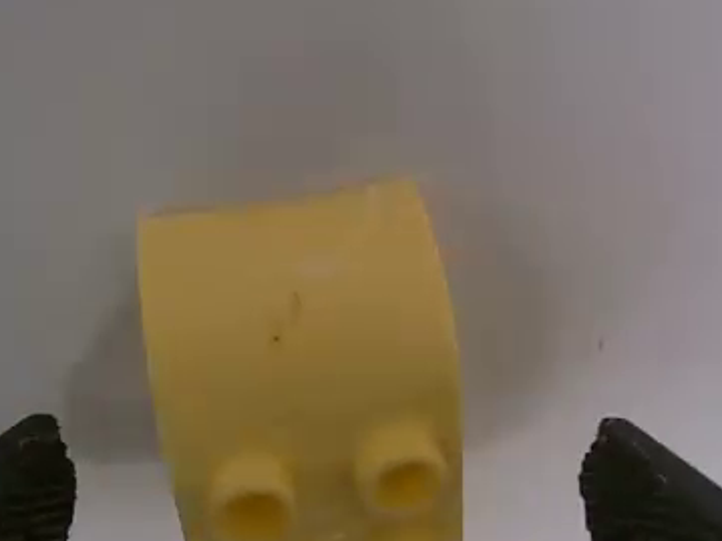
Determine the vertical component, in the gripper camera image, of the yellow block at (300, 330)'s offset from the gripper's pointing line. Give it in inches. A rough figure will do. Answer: up: 1 inch
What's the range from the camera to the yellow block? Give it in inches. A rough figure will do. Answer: ~3 inches
